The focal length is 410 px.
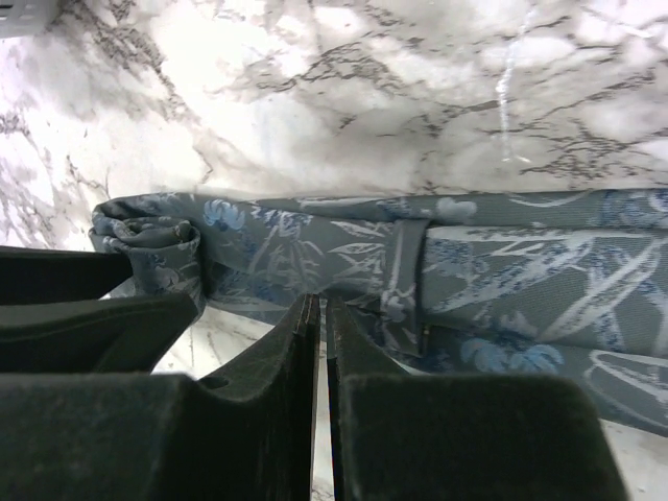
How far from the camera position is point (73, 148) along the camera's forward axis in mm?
284

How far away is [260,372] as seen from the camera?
0.263ft

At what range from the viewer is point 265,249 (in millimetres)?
174

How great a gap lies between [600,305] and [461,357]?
0.046 metres

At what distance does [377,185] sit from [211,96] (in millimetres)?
98

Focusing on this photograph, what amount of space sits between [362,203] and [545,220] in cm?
6.1

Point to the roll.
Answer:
[158,244]

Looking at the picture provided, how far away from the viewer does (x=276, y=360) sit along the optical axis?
3.43 inches

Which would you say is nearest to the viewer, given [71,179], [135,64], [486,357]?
[486,357]

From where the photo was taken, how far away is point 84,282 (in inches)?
7.28

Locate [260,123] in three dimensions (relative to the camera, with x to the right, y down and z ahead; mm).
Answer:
(-34, -57, 180)

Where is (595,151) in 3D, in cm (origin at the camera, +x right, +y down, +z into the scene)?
(7.1, -2.8, 11.2)

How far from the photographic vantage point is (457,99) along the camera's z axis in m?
0.130

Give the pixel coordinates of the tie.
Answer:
(491, 277)

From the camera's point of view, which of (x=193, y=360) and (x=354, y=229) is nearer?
(x=354, y=229)

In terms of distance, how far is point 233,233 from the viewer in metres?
0.185

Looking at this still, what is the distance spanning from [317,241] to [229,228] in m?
0.052

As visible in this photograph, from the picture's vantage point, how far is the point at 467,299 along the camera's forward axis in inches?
4.92

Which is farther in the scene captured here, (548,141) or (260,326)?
(260,326)
